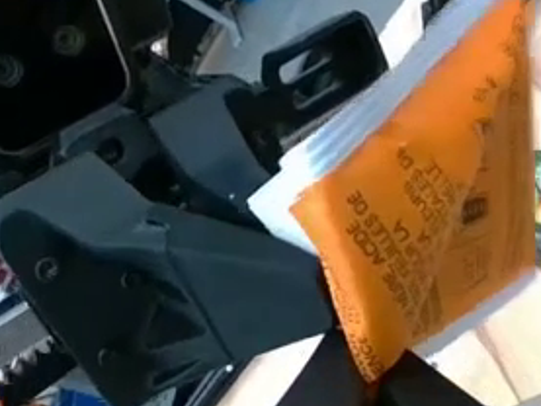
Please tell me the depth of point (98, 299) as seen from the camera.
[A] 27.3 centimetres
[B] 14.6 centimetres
B

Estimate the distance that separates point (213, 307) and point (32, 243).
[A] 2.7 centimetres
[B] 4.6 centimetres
B

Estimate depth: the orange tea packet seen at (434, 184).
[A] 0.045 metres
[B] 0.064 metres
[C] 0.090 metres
C

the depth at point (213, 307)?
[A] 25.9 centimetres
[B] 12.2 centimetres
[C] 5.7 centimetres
B

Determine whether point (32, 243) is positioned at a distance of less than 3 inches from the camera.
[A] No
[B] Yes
A

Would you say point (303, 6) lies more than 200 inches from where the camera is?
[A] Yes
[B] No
B

